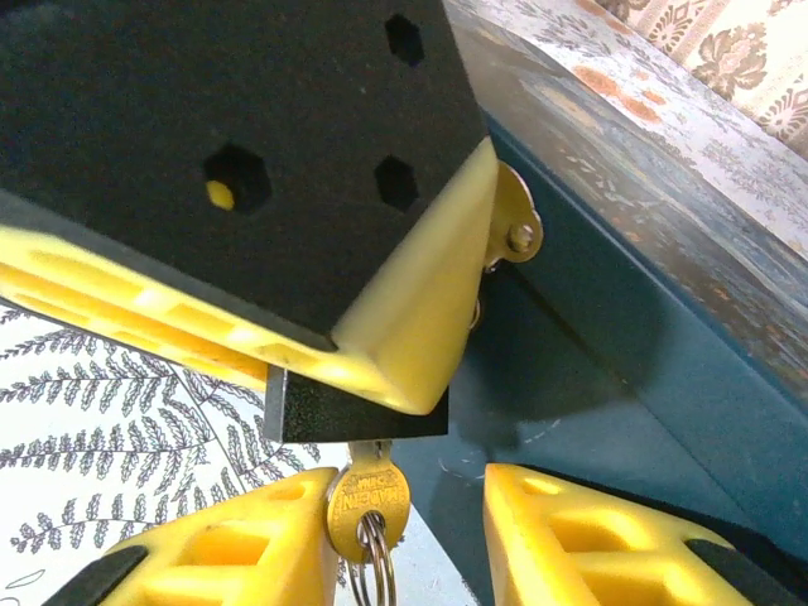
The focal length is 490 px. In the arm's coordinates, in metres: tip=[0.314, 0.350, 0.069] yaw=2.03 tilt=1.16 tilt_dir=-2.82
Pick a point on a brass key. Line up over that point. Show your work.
Brass key: pixel (366, 493)
Spot straight below the gripper: (413, 490)
Offset right in the picture ≈ -0.012 m
Offset up in the picture ≈ -0.005 m
Picture right, in the arm's axes = (cos(yaw), sin(yaw)) = (cos(2.03), sin(2.03)) = (-0.443, 0.896)
Picture up, in the arm's axes = (-sin(yaw), cos(yaw)) = (-0.896, -0.443)
Move = offset right × picture right + offset up × picture up = -0.012 × (-0.443, 0.896) + (-0.005) × (-0.896, -0.443) = (0.010, -0.009) m
Goal = tip + move = (0.314, 0.350) + (0.010, -0.009) = (0.324, 0.341) m
Distance to move = √(0.010² + (-0.009)²) = 0.013 m
Lined up before moving (within 0.02 m)? 0.013 < 0.02, so yes
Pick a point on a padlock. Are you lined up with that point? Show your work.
Padlock: pixel (355, 413)
Spot straight below the gripper: (413, 490)
Offset right in the picture ≈ -0.017 m
Offset up in the picture ≈ 0.002 m
Picture right, in the arm's axes = (cos(yaw), sin(yaw)) = (cos(2.03), sin(2.03)) = (-0.443, 0.896)
Picture up, in the arm's axes = (-sin(yaw), cos(yaw)) = (-0.896, -0.443)
Move = offset right × picture right + offset up × picture up = -0.017 × (-0.443, 0.896) + 0.002 × (-0.896, -0.443) = (0.006, -0.016) m
Goal = tip + move = (0.314, 0.350) + (0.006, -0.016) = (0.320, 0.334) m
Distance to move = √(0.006² + (-0.016)²) = 0.017 m
Lined up (within 0.02 m)? 0.017 < 0.02, so yes
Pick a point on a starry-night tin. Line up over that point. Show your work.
Starry-night tin: pixel (606, 379)
Spot straight below the gripper: (413, 490)
Offset right in the picture ≈ 0.021 m
Offset up in the picture ≈ 0.007 m
Picture right, in the arm's axes = (cos(yaw), sin(yaw)) = (cos(2.03), sin(2.03)) = (-0.443, 0.896)
Picture up, in the arm's axes = (-sin(yaw), cos(yaw)) = (-0.896, -0.443)
Move = offset right × picture right + offset up × picture up = 0.021 × (-0.443, 0.896) + 0.007 × (-0.896, -0.443) = (-0.016, 0.016) m
Goal = tip + move = (0.314, 0.350) + (-0.016, 0.016) = (0.298, 0.366) m
Distance to move = √((-0.016)² + 0.016²) = 0.023 m
Lined up before moving (within 0.02 m)? 0.023 ≥ 0.02, so no
